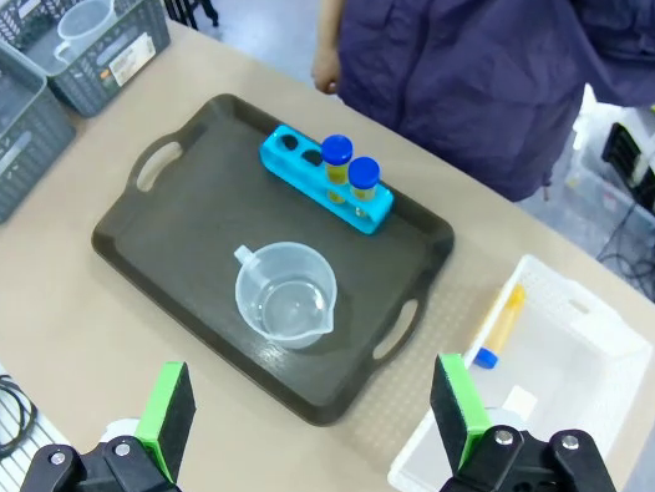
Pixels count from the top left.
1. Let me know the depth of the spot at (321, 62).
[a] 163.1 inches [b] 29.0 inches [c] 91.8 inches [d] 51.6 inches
b
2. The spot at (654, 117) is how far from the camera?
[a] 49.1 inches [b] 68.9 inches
b
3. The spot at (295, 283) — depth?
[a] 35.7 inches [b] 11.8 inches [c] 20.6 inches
c
